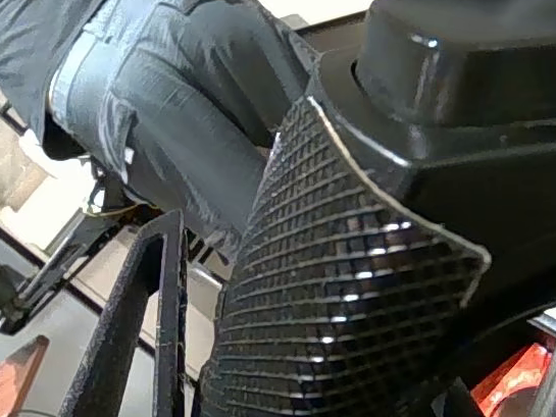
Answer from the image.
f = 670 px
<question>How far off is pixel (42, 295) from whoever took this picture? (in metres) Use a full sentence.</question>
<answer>Pixel (42, 295) lies at roughly 1.271 metres from the camera.</answer>
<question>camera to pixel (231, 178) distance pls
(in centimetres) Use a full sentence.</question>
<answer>The depth of pixel (231, 178) is 91.8 centimetres.</answer>
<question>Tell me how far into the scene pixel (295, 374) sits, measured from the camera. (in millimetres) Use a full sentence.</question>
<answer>In this image, the depth of pixel (295, 374) is roughly 62 millimetres.</answer>
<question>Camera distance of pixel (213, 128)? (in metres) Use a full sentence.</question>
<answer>The z-distance from the camera to pixel (213, 128) is 0.893 metres.</answer>
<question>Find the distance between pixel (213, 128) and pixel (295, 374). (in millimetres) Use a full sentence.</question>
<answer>From pixel (213, 128) to pixel (295, 374) it is 844 millimetres.</answer>
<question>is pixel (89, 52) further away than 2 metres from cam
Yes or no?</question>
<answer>No</answer>
